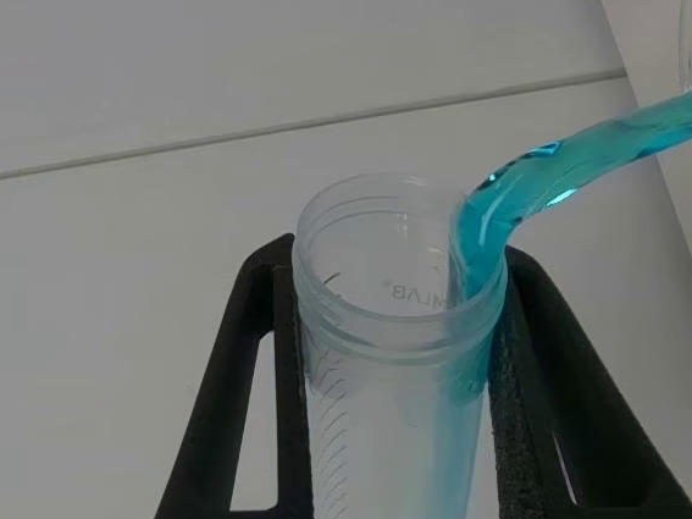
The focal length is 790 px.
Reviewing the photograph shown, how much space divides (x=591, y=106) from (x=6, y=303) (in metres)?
0.324

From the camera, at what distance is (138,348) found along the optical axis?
15.25 inches

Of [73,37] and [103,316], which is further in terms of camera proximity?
[73,37]

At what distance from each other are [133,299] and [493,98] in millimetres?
219

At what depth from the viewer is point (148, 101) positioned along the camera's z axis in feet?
1.444

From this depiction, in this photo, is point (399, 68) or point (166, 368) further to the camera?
point (399, 68)

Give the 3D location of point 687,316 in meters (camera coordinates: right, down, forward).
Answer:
(0.165, 0.028, 0.382)

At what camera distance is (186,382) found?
0.380 meters

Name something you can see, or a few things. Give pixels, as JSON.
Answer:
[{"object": "clear test tube", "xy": [396, 398]}]

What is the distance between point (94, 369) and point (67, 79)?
0.171 metres

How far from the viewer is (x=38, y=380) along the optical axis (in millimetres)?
384

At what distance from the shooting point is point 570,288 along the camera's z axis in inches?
15.34

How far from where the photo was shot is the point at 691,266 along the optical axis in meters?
0.392

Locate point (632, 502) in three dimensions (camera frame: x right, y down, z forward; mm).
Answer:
(30, 26, 82)

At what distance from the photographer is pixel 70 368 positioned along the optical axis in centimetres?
38.5

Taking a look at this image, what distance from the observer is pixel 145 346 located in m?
0.388
